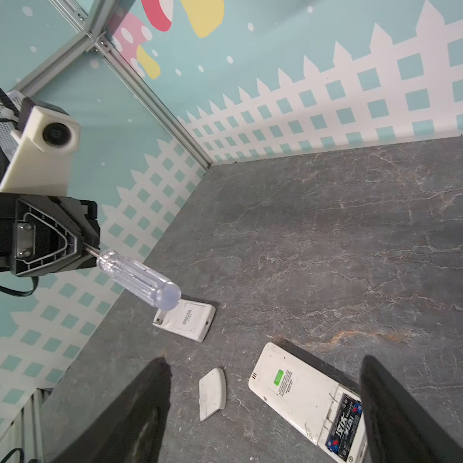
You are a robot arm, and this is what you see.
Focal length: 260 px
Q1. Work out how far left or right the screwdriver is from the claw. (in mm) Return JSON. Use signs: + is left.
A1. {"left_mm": 71}

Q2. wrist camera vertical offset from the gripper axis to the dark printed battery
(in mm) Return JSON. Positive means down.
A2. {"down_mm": 183}

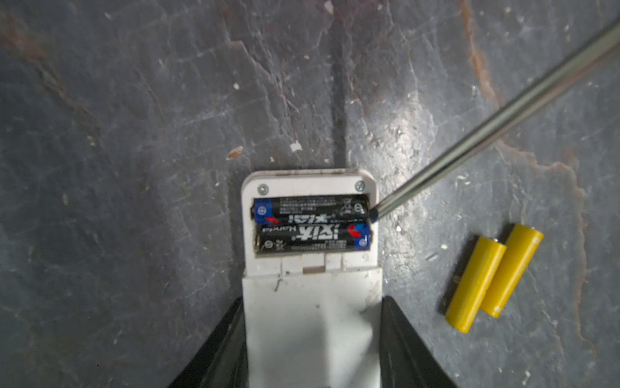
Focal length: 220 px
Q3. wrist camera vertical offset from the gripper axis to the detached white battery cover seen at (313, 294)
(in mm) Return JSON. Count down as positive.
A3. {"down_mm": -16}

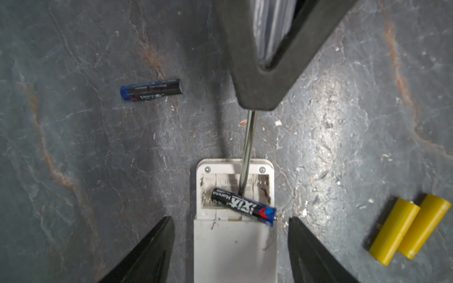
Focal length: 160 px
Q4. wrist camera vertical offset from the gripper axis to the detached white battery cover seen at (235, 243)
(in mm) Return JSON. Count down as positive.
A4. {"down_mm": 18}

